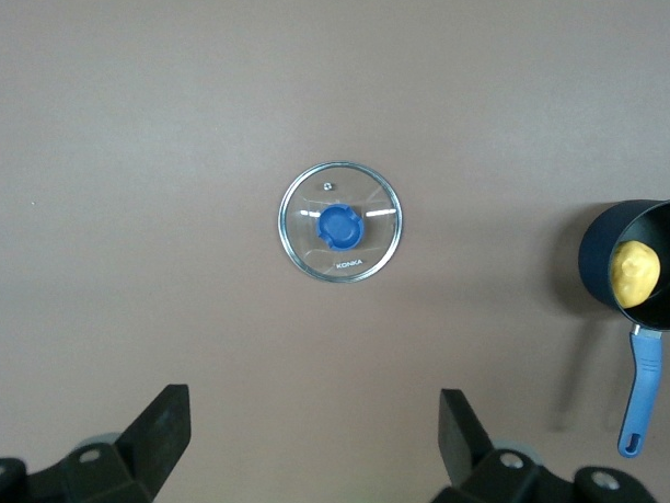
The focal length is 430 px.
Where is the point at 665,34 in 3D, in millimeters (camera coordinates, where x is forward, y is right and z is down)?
(555, 439, -289)

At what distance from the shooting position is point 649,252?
0.553 m

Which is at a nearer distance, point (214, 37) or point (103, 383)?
point (214, 37)

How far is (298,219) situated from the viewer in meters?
0.605

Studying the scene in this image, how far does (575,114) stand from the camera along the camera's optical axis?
0.574 m

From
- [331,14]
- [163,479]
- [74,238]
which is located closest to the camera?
[163,479]

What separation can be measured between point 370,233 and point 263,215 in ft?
0.508

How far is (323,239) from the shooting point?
21.82 inches

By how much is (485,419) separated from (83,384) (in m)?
0.620

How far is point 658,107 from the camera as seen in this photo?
22.44 inches

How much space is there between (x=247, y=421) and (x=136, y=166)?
413mm

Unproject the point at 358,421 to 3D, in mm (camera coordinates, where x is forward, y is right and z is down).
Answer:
(652, 37, 262)

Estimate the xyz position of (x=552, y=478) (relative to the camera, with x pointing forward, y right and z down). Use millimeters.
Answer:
(106, 55, 57)

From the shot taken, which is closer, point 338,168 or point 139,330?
point 338,168

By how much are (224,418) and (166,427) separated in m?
0.574

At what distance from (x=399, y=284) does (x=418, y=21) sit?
359 millimetres

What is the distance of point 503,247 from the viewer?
1.984 ft

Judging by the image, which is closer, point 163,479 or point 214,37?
point 163,479

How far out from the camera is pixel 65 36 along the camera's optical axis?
57.1 centimetres

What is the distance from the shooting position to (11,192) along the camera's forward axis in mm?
606

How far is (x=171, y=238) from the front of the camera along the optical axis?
0.613 m

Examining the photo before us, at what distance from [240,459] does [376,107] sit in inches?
22.40

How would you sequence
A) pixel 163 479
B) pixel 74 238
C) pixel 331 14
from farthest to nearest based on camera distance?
pixel 74 238 → pixel 331 14 → pixel 163 479
